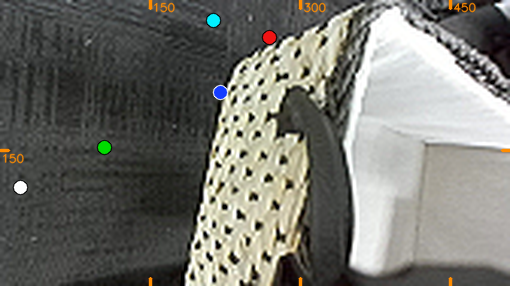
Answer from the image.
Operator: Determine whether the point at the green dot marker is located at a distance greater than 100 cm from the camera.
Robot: nope
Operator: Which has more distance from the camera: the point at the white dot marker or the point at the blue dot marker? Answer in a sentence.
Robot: For the point at the blue dot marker versus the point at the white dot marker, the deeper object is the point at the blue dot marker.
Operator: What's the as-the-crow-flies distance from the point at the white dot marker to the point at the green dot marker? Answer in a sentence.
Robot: Between the point at the white dot marker and the point at the green dot marker, the distance is 12.0 cm.
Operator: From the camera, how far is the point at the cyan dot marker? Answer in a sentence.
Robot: The camera is separated from the point at the cyan dot marker by 55.3 cm.
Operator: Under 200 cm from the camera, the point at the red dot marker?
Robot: yep
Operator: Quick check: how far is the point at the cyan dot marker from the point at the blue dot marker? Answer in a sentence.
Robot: The point at the blue dot marker lies at a distance from the point at the cyan dot marker of about 14.7 cm.
